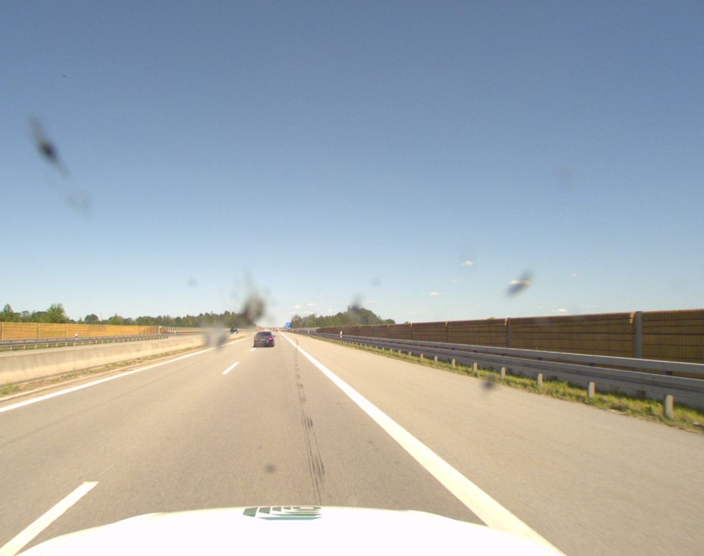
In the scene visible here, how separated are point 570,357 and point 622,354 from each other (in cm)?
151

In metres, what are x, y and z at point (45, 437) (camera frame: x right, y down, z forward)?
(-4.46, 2.26, 6.11)

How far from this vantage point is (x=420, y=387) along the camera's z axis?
12.3 metres

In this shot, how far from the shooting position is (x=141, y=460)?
509 cm

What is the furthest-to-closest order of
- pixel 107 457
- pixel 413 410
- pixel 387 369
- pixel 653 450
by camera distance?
1. pixel 387 369
2. pixel 413 410
3. pixel 653 450
4. pixel 107 457

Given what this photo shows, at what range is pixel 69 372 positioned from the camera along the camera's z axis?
1496 centimetres

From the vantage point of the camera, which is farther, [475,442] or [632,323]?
[632,323]

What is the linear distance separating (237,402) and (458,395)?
16.0 feet

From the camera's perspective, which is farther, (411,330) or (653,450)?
(411,330)

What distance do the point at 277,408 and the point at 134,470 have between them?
4271 mm

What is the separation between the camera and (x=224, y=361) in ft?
72.9

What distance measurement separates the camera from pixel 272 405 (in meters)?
9.14

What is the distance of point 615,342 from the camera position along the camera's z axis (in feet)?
41.3

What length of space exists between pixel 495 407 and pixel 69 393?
980 cm

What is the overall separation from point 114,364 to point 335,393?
40.7 feet

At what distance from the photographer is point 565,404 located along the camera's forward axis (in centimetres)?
992

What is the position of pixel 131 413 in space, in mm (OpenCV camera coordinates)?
(-4112, 2453, 8117)

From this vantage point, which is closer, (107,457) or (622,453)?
(107,457)

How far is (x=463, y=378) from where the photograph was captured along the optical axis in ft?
48.8

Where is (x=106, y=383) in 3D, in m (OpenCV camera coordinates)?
(-7.36, 3.05, 12.99)

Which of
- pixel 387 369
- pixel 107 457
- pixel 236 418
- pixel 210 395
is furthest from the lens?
pixel 387 369

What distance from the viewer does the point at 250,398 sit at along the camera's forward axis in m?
10.4

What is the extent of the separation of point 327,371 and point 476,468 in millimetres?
12003
